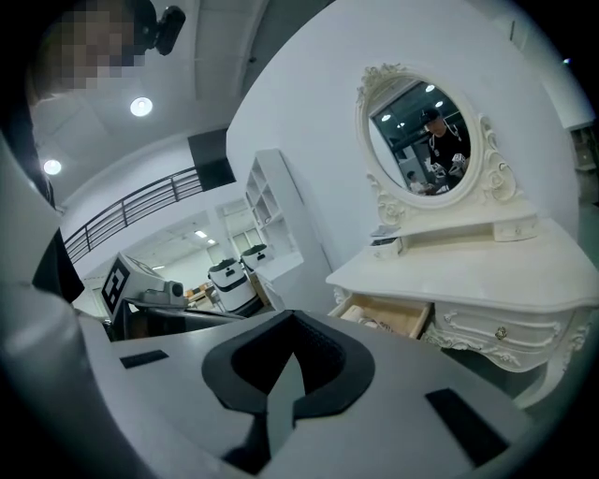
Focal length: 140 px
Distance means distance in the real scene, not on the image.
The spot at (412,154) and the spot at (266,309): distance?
about 8.3 feet
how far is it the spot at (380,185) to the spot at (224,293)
about 7.9 feet
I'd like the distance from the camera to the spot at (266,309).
about 7.2 feet
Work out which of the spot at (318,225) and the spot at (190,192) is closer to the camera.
the spot at (318,225)
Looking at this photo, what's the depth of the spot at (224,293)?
about 6.7 feet
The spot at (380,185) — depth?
about 2.2 feet
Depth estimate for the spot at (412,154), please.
about 1.6 feet
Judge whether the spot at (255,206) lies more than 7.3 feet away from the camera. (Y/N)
N
